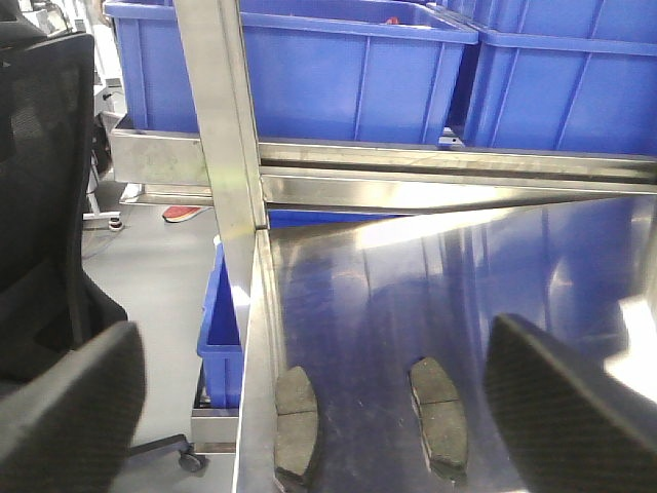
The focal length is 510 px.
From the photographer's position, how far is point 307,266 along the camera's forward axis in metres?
0.586

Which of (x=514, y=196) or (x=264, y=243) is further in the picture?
(x=514, y=196)

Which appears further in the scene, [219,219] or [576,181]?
[576,181]

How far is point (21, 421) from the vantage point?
76 millimetres

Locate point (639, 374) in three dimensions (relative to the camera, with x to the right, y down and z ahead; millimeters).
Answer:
(265, 125, 424)

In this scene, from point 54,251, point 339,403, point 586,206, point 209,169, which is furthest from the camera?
point 54,251

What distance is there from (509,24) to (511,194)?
0.221m

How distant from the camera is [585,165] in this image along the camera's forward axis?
715 mm

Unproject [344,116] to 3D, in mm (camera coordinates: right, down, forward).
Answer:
(37, -150, 712)

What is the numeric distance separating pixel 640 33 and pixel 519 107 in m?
0.172

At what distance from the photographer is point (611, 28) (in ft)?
2.202

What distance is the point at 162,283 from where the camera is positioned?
1.927 m

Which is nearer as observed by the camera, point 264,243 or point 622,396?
point 622,396

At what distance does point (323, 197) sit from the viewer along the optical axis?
2.192 ft

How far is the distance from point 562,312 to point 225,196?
398mm

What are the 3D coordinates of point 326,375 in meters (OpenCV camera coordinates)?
(0.008, 0.131, 0.440)

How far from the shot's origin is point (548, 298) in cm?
51.5

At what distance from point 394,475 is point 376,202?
1.247 ft

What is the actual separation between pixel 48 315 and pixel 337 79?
592 mm

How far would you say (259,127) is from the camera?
2.337ft

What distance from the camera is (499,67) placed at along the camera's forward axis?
0.688 meters

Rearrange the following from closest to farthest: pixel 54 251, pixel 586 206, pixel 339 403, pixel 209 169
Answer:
1. pixel 339 403
2. pixel 209 169
3. pixel 586 206
4. pixel 54 251

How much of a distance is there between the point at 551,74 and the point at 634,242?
0.822 feet
